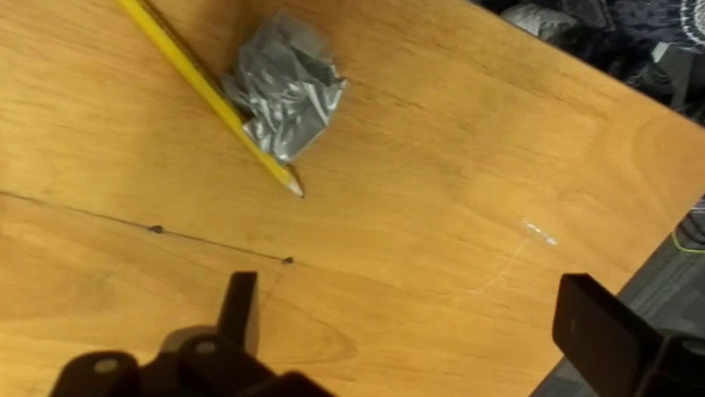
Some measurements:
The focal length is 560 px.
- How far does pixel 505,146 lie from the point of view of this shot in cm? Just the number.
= 28.8
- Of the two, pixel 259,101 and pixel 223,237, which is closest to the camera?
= pixel 259,101
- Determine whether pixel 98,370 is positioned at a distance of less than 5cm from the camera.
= No.
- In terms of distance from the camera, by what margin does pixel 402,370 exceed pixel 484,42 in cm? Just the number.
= 10.6
